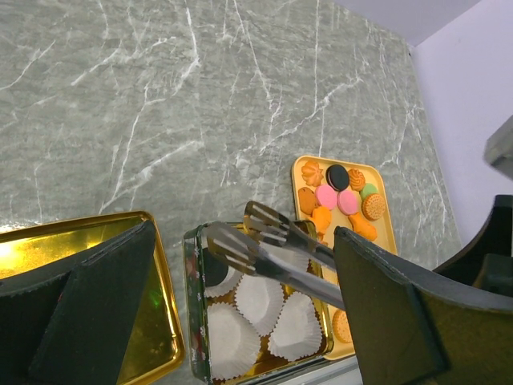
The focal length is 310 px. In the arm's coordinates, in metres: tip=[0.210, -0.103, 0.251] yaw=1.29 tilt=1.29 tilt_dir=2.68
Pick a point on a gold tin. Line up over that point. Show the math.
Gold tin: at (155, 350)
Spot straight below the gripper: (132, 273)
Offset right in the image ~ 0.035 m
Offset up in the image ~ -0.078 m
Image right, in the arm's axes = (cos(yaw), sin(yaw)) = (cos(1.29), sin(1.29)) = (0.277, 0.961)
Image up, in the arm's axes = (-sin(yaw), cos(yaw)) = (-0.961, 0.277)
Move = offset right * image right + offset up * image up = 0.035 * (0.277, 0.961) + (-0.078) * (-0.961, 0.277) = (0.085, 0.012) m
Goal = tip + move = (0.210, -0.103) + (0.085, 0.012) = (0.295, -0.091) m
Length of the move = sqrt(0.085**2 + 0.012**2) = 0.086 m
Lined up to begin with (within 0.02 m)? 0.086 >= 0.02, so no
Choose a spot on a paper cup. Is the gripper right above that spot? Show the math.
Paper cup: at (296, 336)
Spot straight below the gripper: (132, 273)
Offset right in the image ~ 0.219 m
Offset up in the image ~ -0.068 m
Image right, in the arm's axes = (cos(yaw), sin(yaw)) = (cos(1.29), sin(1.29)) = (0.277, 0.961)
Image up, in the arm's axes = (-sin(yaw), cos(yaw)) = (-0.961, 0.277)
Move = offset right * image right + offset up * image up = 0.219 * (0.277, 0.961) + (-0.068) * (-0.961, 0.277) = (0.126, 0.192) m
Goal = tip + move = (0.210, -0.103) + (0.126, 0.192) = (0.336, 0.089) m
Length of the move = sqrt(0.126**2 + 0.192**2) = 0.230 m
Lined up (within 0.02 m)? 0.230 >= 0.02, so no
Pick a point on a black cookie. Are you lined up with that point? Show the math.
Black cookie: at (337, 176)
Spot straight below the gripper: (132, 273)
Offset right in the image ~ 0.309 m
Offset up in the image ~ 0.182 m
Image right, in the arm's axes = (cos(yaw), sin(yaw)) = (cos(1.29), sin(1.29)) = (0.277, 0.961)
Image up, in the arm's axes = (-sin(yaw), cos(yaw)) = (-0.961, 0.277)
Move = offset right * image right + offset up * image up = 0.309 * (0.277, 0.961) + 0.182 * (-0.961, 0.277) = (-0.089, 0.347) m
Goal = tip + move = (0.210, -0.103) + (-0.089, 0.347) = (0.121, 0.244) m
Length of the move = sqrt((-0.089)**2 + 0.347**2) = 0.358 m
Lined up (within 0.02 m)? 0.358 >= 0.02, so no
